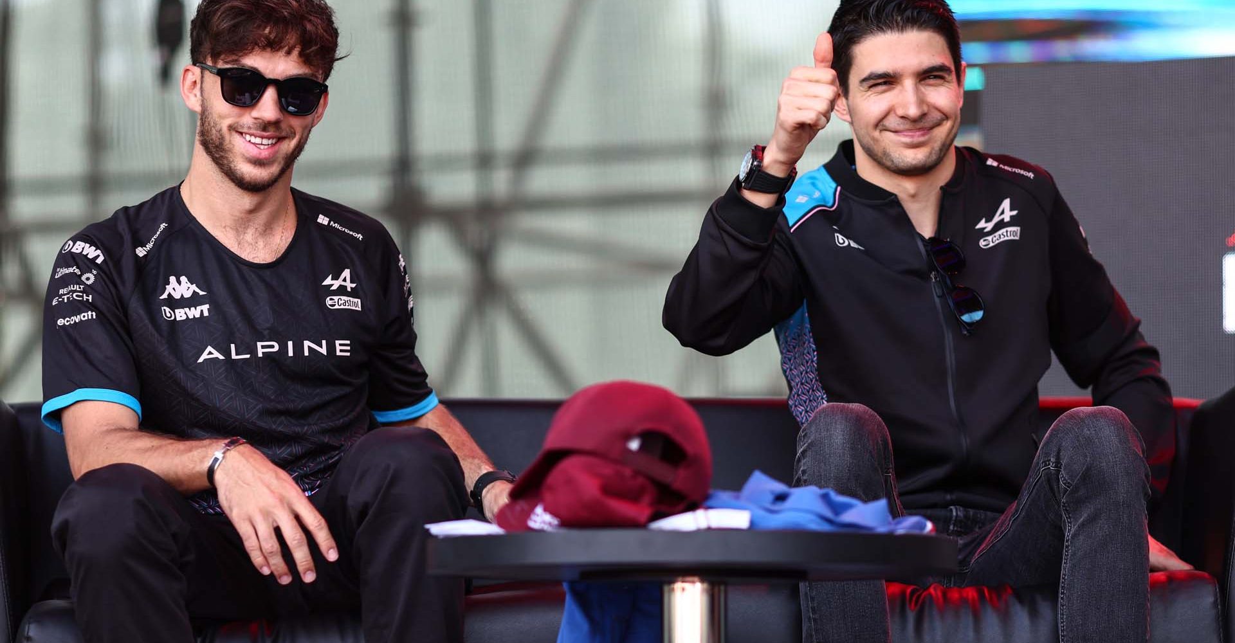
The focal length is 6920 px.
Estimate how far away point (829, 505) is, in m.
7.68
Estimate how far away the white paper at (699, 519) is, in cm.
764.0
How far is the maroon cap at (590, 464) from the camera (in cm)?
764.7
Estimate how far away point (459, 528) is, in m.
7.71
